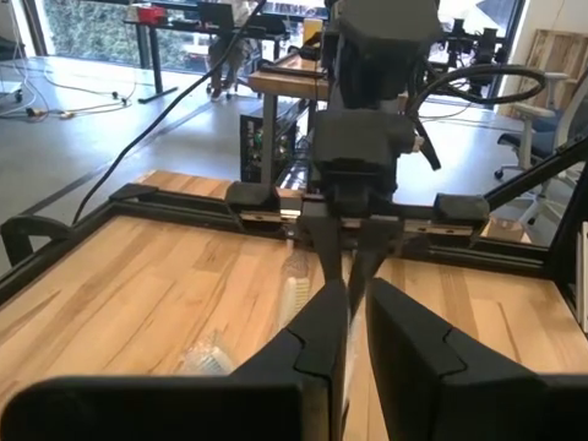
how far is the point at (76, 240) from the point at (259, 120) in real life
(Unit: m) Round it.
About 1.91 meters, straight-line.

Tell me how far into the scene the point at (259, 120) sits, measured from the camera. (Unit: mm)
Maybe 2408 millimeters.

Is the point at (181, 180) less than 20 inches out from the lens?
Nope

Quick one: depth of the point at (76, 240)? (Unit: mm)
It's roughly 610 millimeters from the lens.

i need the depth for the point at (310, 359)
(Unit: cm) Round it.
Maybe 6 centimeters.

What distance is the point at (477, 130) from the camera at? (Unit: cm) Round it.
About 406 centimeters from the camera.

